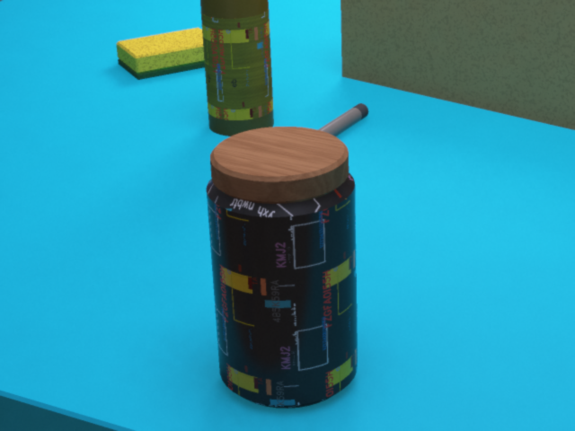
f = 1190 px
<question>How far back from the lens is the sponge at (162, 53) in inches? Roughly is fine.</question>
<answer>46</answer>
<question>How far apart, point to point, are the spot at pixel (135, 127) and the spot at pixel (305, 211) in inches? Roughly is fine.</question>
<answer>19</answer>
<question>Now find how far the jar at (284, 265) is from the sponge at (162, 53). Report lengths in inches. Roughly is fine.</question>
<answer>24</answer>
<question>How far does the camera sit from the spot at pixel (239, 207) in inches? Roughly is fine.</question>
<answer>24</answer>
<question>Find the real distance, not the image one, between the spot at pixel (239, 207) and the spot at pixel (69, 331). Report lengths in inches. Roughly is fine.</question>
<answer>7</answer>
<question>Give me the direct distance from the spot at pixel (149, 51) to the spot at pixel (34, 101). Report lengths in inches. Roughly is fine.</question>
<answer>5</answer>
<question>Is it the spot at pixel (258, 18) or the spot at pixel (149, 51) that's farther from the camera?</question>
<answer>spot at pixel (149, 51)</answer>
